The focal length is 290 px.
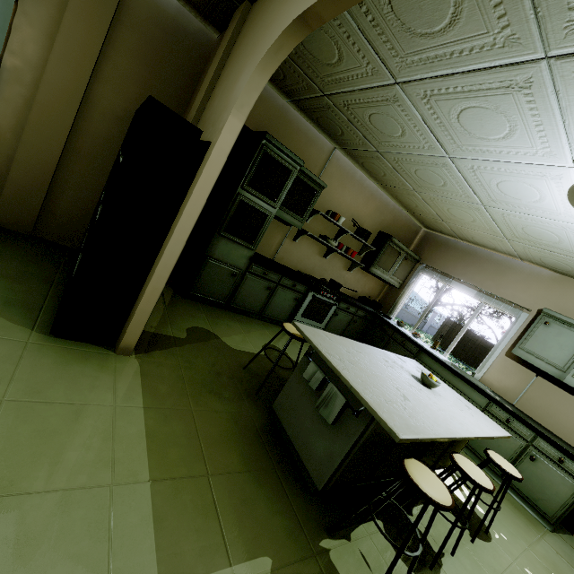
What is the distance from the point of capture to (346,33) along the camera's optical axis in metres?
2.03

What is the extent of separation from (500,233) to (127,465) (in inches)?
189

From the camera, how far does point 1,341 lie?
1.73 metres

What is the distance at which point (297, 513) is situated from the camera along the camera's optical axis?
5.64 ft

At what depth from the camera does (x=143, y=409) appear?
1815mm

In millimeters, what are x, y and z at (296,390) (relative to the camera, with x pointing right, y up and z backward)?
(72, -797, -2209)

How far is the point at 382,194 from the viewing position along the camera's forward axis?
5117 millimetres

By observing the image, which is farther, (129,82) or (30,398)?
(129,82)

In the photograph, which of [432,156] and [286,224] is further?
[286,224]

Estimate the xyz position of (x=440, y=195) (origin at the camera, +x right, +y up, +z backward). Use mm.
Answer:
(2050, 1225, -3824)

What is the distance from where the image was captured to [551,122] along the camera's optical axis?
5.89 feet

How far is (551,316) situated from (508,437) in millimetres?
2151

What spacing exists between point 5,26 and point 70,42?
44 centimetres

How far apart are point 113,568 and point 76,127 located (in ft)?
11.7

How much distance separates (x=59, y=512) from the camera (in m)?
1.16

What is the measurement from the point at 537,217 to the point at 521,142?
1.31 metres

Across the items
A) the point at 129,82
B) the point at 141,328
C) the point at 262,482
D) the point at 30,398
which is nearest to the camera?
the point at 30,398

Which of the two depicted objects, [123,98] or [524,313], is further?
[524,313]

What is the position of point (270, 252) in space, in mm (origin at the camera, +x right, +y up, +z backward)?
(-264, 550, -4574)

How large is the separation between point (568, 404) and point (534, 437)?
745 millimetres

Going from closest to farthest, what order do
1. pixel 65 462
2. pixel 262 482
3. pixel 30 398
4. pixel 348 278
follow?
pixel 65 462
pixel 30 398
pixel 262 482
pixel 348 278

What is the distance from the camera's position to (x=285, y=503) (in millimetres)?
1739

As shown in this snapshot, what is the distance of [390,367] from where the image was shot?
2.65 metres
